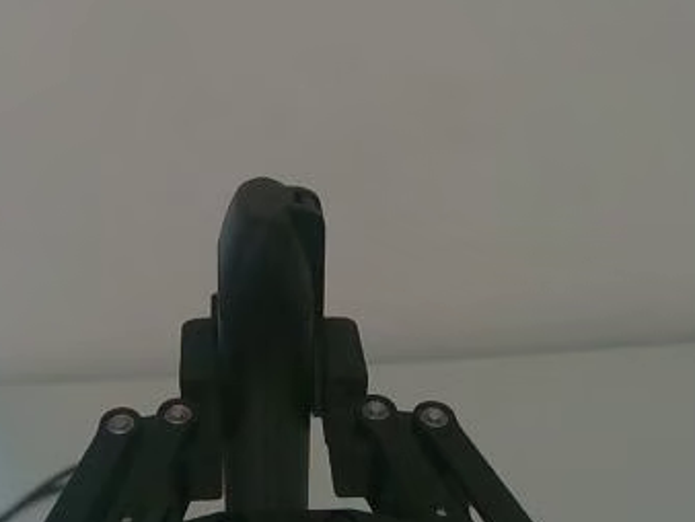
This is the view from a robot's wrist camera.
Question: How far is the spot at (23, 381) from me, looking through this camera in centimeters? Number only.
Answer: 93.7

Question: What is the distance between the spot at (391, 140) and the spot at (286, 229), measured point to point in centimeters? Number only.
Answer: 47.2

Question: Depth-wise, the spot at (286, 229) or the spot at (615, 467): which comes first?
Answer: spot at (286, 229)

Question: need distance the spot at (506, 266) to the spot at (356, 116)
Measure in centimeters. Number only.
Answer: 16.1

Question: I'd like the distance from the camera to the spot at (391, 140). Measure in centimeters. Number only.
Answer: 61.4

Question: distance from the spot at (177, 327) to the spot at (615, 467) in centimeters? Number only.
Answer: 43.5

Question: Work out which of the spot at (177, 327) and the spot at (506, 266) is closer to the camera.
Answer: spot at (506, 266)

